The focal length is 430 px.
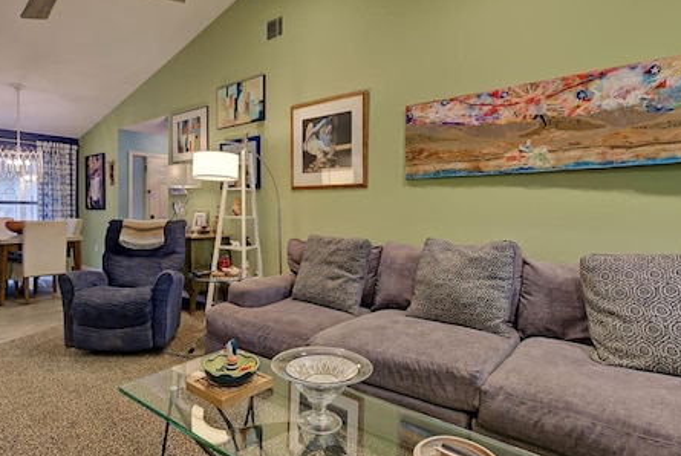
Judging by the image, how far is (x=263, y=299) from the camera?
9.25 ft

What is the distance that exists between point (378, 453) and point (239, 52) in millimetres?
3785

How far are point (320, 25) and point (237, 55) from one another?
3.38 ft

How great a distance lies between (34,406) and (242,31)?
11.5ft

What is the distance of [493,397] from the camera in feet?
5.62

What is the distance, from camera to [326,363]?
1.58 metres

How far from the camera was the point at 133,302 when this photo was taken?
9.23 ft

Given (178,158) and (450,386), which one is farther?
(178,158)

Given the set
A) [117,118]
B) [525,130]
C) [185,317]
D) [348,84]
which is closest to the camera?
[525,130]

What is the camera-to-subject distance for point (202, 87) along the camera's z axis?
4.45m

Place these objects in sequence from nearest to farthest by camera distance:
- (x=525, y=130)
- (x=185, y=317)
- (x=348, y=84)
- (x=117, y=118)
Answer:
(x=525, y=130), (x=348, y=84), (x=185, y=317), (x=117, y=118)

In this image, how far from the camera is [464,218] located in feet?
9.43

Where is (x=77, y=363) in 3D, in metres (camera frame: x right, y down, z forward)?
(-1.80, 0.93, 2.73)

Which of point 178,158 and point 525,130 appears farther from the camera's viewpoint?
point 178,158

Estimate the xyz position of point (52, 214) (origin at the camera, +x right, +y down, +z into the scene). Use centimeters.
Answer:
(-475, -21, 651)

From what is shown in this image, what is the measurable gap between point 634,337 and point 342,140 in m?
2.18

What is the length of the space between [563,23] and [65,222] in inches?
199

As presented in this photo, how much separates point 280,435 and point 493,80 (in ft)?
7.66

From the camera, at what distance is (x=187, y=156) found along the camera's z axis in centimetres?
465

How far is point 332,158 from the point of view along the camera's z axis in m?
3.43

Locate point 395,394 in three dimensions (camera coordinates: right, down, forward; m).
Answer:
(0.23, 0.74, 1.98)

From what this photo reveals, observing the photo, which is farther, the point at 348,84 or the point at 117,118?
the point at 117,118

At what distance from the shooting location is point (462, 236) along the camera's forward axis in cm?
288
